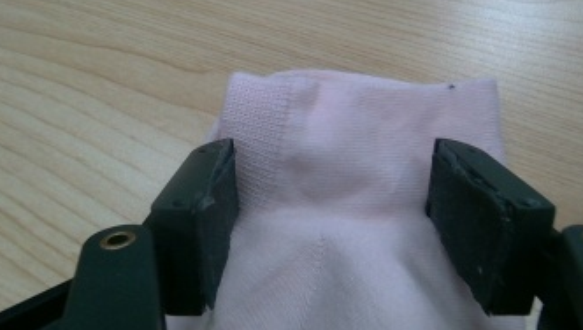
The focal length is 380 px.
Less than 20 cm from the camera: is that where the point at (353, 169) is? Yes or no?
Yes.
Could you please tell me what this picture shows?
It shows a pale pink piece of knitted fabric, possibly a sock, between two dark gripper fingers above a light wood-grain surface.
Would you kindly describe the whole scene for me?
A pale pinkish knitted item, which may be a sock, lies on a light surface with a wood-grain pattern. Two dark gripper fingers come in from the left and right sides, with the fabric between them. A round metal ring can be seen on the dark part at the lower left.
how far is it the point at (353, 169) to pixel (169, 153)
6.1 cm.
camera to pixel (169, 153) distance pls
12.3 cm.
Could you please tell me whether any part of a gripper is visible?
Yes, it is.
